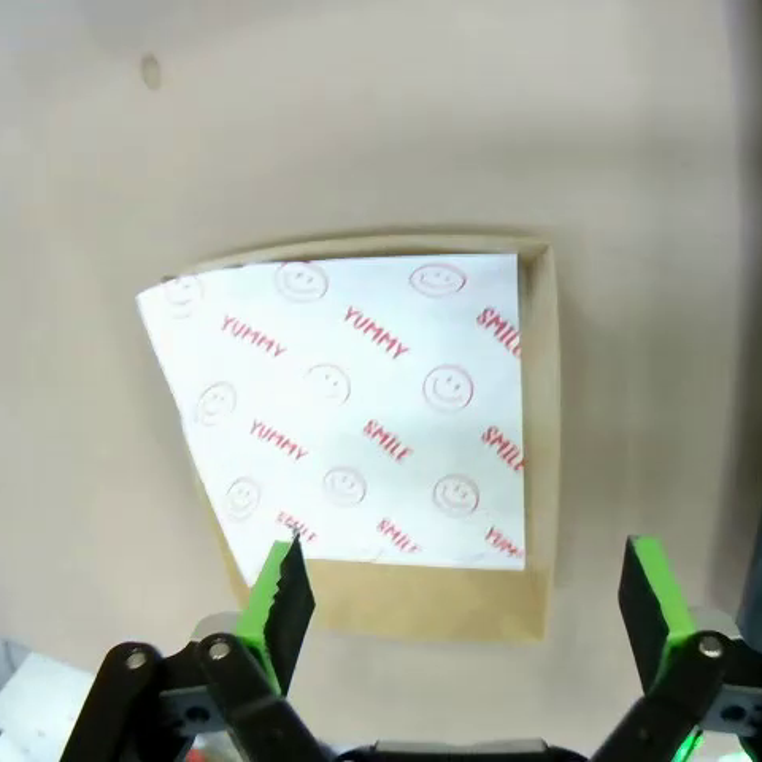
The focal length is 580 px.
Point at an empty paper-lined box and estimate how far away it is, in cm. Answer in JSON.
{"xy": [391, 596], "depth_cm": 23.0}
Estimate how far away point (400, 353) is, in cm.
20.3
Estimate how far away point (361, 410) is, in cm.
21.4
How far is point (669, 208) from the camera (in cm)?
17.6
